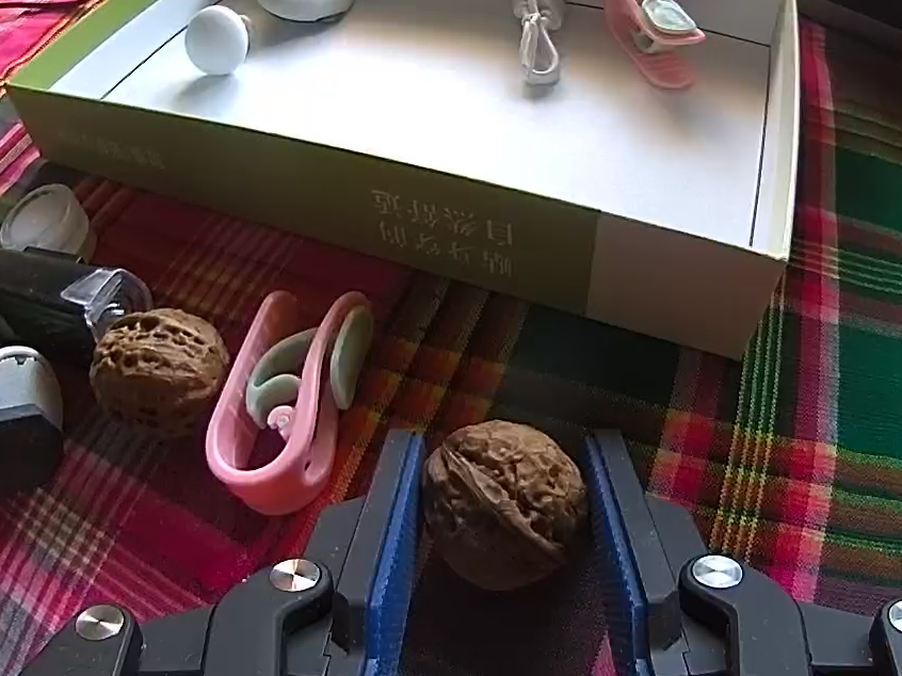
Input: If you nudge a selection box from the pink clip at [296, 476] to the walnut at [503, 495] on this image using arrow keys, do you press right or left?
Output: right
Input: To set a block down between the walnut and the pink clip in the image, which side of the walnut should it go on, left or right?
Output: left
